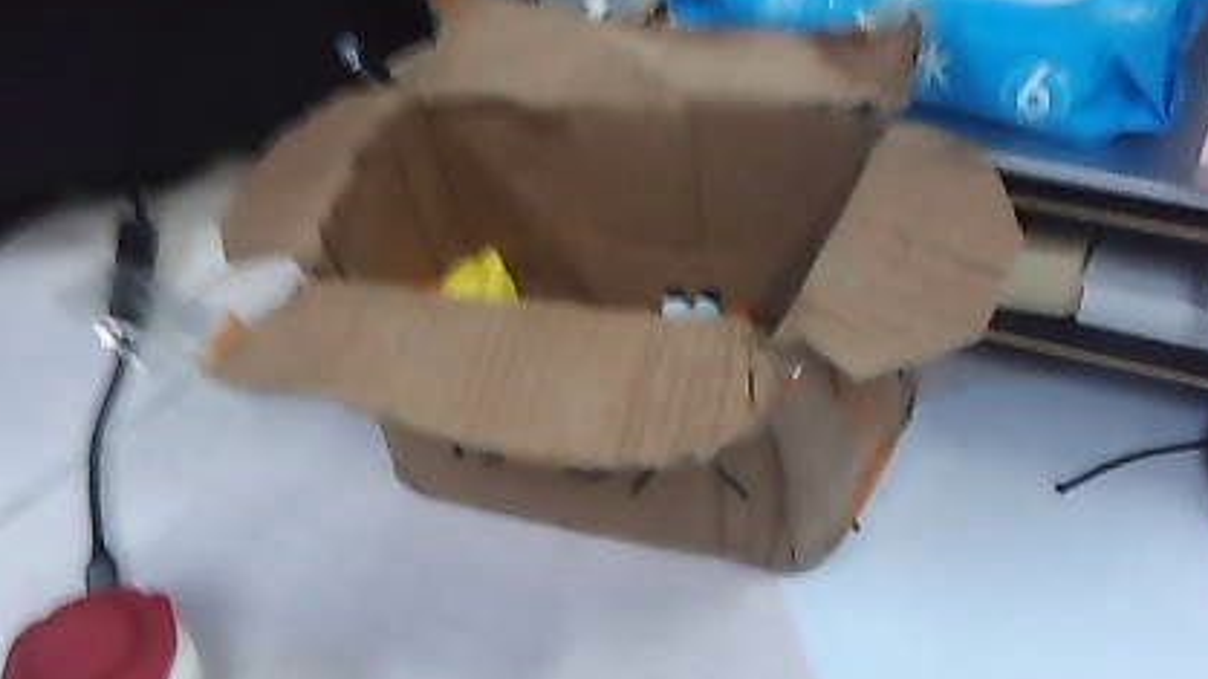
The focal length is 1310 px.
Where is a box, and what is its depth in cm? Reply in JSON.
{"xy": [631, 166], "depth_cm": 52.2}
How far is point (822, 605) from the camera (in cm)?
50.6
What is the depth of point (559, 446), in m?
0.41
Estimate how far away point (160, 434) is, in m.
0.62
